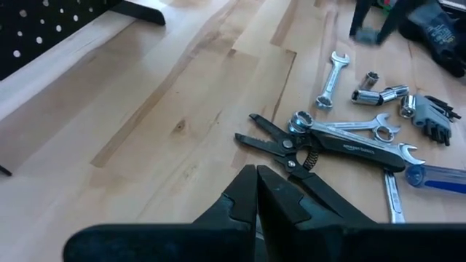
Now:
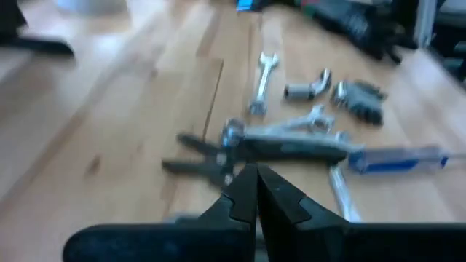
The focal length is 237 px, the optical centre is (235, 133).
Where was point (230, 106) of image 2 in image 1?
[298, 97]
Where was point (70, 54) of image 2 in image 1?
[162, 23]
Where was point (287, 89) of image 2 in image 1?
[355, 91]
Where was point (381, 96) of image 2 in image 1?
[452, 117]
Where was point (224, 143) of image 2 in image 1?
[291, 130]
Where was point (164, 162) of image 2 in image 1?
[236, 135]
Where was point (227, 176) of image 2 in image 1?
[290, 161]
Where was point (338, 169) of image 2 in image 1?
[393, 178]
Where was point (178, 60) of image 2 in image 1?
[254, 44]
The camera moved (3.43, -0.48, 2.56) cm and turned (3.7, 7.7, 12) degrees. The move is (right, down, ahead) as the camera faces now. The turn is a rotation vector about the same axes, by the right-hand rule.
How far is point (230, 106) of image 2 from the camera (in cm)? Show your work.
Same point in image 1: (298, 97)
Lens distortion: small
Corrected for the turn = (298, 97) rotated by (-3.7, -7.7, -12) degrees = (258, 104)
Disparity in x = 258 − 230 = 28 px
Pixels from centre = 258 − 235 = 23 px
Depth = (focal length × move right − pixels from centre × move ahead) ÷ disparity = (237 × 3.43 − 23 × 2.56) ÷ 28 = (812.91 − 58.88) ÷ 28 = 754.03 ÷ 28 = 26.9 cm
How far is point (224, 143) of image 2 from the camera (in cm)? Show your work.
Same point in image 1: (291, 130)
Lens distortion: small
Corrected for the turn = (291, 130) rotated by (-3.7, -7.7, -12) degrees = (258, 137)
Disparity in x = 258 − 224 = 34 px
Pixels from centre = 258 − 235 = 23 px
Depth = (focal length × move right − pixels from centre × move ahead) ÷ disparity = (237 × 3.43 − 23 × 2.56) ÷ 34 = (812.91 − 58.88) ÷ 34 = 754.03 ÷ 34 = 22.2 cm
